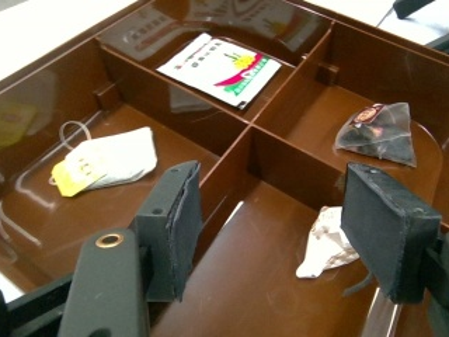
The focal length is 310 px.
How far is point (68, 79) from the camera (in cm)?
19.9
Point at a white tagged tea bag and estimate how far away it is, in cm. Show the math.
Location: (110, 160)
Endpoints: (52, 174), (154, 150)
Span in the image = sqrt((154 - 52)**2 + (174 - 150)**2) = 105 px
Real span ~ 6.7 cm
Distance = focal length * real span / span in the image = 310 * 6.7 / 105 = 19.8 cm
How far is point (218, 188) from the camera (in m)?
0.17
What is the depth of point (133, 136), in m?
0.21
